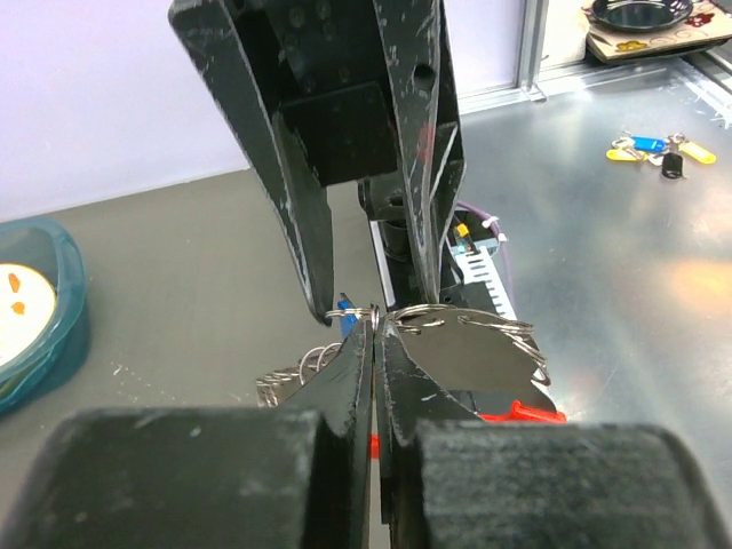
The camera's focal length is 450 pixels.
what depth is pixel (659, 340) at 0.426 metres.
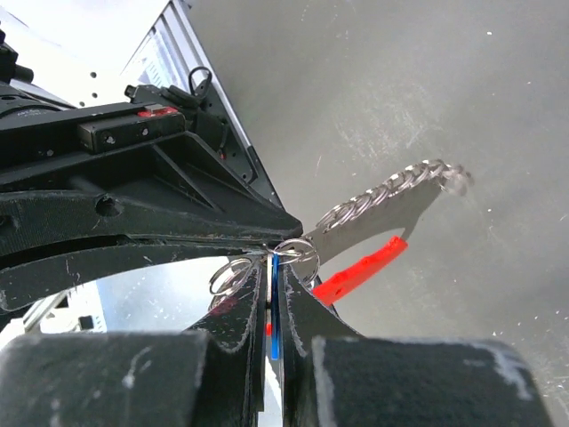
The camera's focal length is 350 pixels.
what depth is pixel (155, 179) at 0.167 metres.
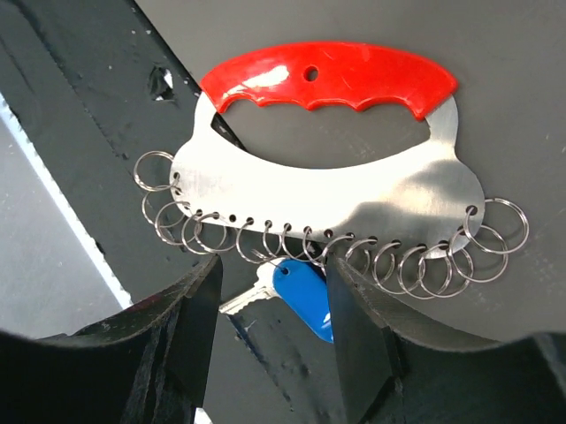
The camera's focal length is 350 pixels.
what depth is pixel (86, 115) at 0.206 metres.
